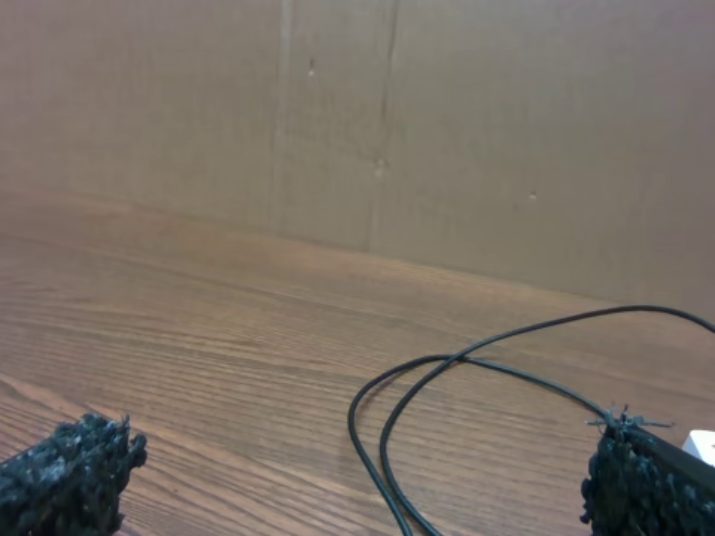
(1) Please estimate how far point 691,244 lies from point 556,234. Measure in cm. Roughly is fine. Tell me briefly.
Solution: In the real scene, point 691,244 and point 556,234 are separated by 15 cm, point to point.
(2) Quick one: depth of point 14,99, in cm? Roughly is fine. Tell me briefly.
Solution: Point 14,99 lies at roughly 76 cm from the camera.
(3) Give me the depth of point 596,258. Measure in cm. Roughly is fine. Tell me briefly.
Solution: From where the picture was taken, point 596,258 is about 58 cm away.
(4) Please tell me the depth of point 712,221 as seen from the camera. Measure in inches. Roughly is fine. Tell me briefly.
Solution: The distance from the camera to point 712,221 is 21 in.
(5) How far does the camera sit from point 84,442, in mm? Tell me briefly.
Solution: Seen from the camera, point 84,442 lies at a depth of 81 mm.
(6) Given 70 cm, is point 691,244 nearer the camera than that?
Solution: yes
